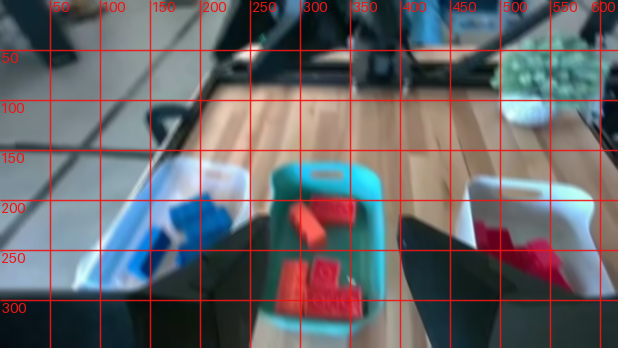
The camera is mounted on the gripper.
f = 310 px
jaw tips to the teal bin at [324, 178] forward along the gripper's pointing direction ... 308mm
